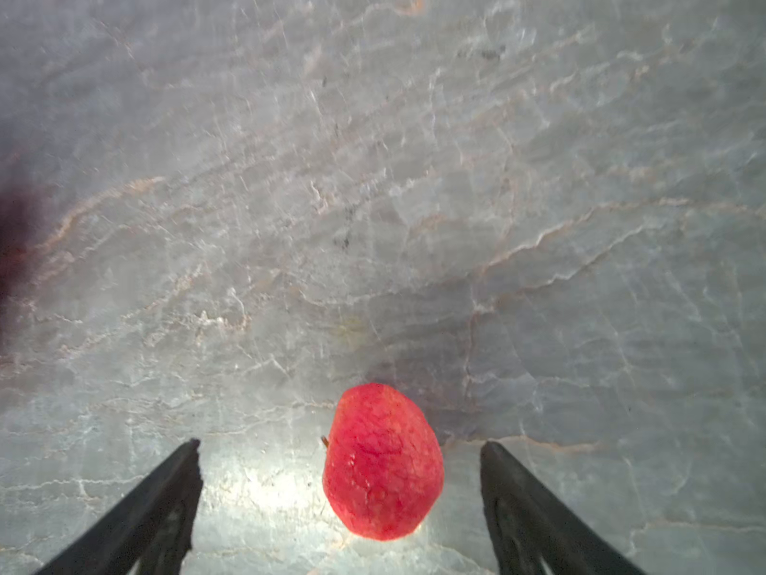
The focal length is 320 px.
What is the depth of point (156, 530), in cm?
7.4
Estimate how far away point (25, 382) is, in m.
0.252
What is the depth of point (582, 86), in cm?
18.4
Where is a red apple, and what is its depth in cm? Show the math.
Pixel: (383, 464)
Edges: (326, 455), (443, 469)
Apparent span = √((443 - 326)² + (469 - 455)²) = 118 px
Physical span ≈ 5.0 cm
Depth = focal length × physical span / apparent span = 320 × 5.0 / 118 = 13.6 cm
